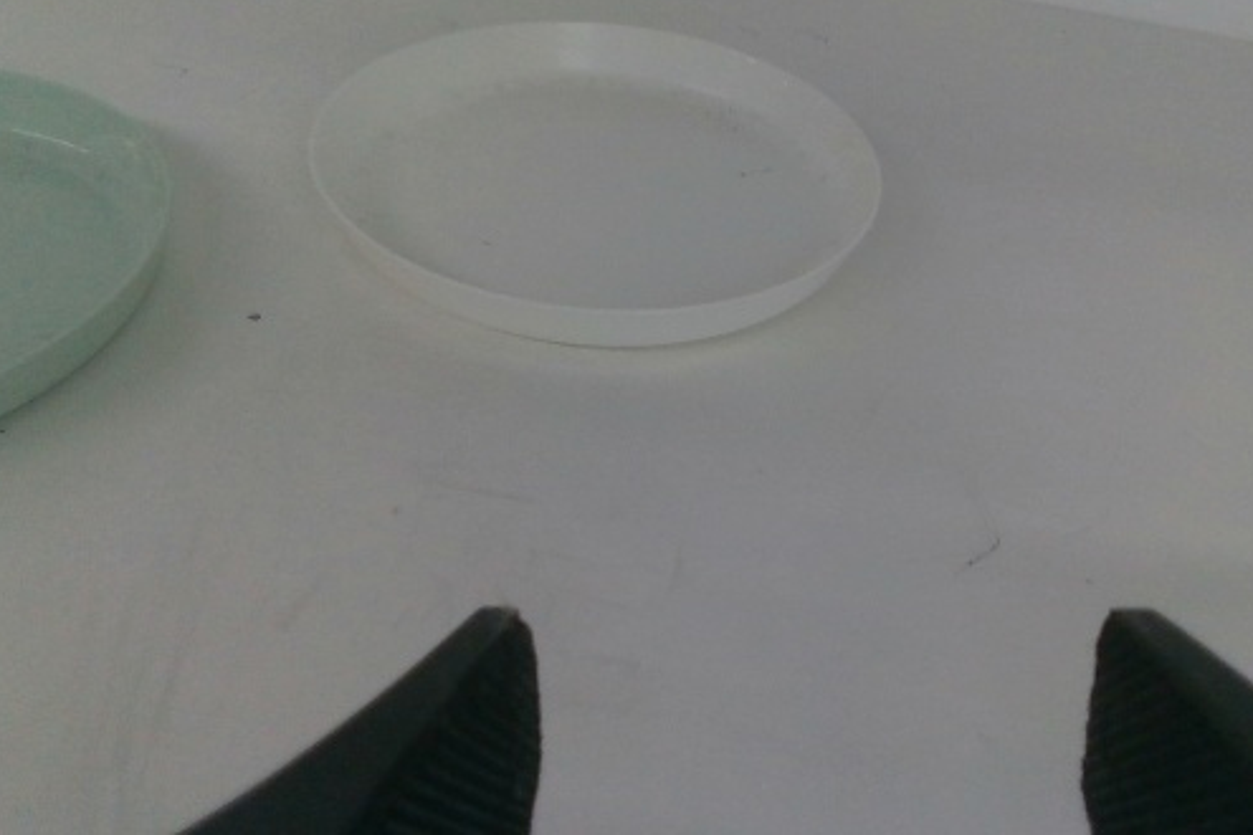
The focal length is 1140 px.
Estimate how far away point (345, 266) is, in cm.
35.5
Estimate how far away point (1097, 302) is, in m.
0.40
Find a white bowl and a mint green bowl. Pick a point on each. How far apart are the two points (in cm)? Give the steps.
White bowl: pixel (596, 165), depth ≈ 41.3 cm
Mint green bowl: pixel (13, 226), depth ≈ 34.4 cm
Gap across the image ≈ 16.7 cm
Depth gap = 41.3 - 34.4 = 6.9 cm
Straight-line distance = sqrt(gap across the image^2 + depth gap^2) = sqrt(16.7^2 + 6.9^2) = 18.1 cm
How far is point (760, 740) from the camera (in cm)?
25.3
